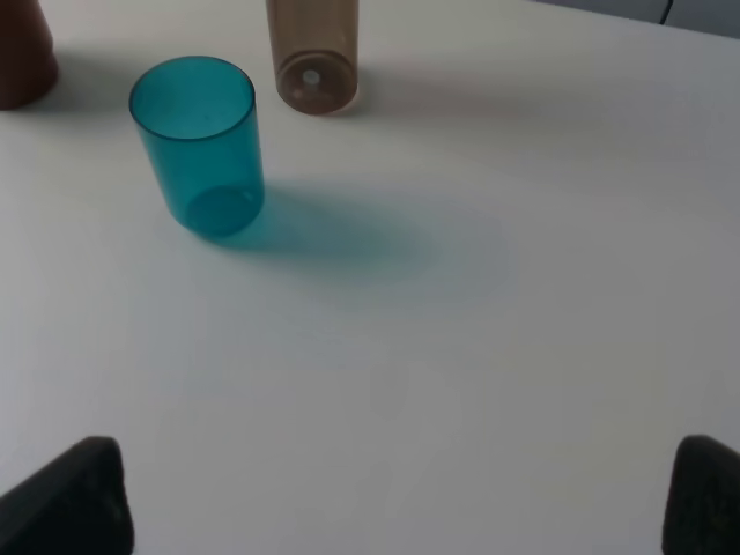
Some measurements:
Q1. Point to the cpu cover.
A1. cpu cover not found

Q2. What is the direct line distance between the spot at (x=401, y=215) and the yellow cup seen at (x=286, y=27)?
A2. yellow cup not found

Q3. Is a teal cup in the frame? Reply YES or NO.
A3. YES

